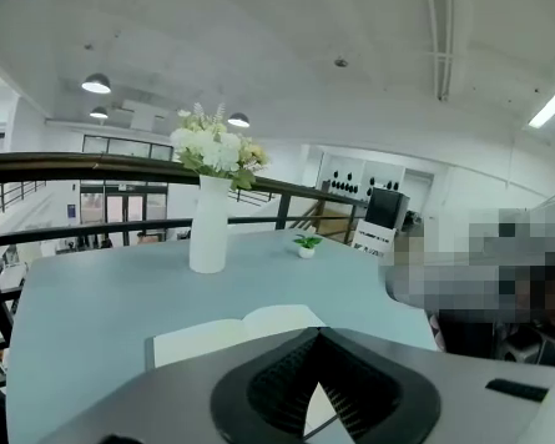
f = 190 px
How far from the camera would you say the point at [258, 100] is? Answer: 4.84 m
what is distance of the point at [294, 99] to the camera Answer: 4.43 m
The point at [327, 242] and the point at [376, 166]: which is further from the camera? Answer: The point at [376, 166]
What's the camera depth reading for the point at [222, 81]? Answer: 3.95 m
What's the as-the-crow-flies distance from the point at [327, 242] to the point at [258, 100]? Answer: 5.26 m
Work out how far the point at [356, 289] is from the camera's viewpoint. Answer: 0.50 m
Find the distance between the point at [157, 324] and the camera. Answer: 0.27 m
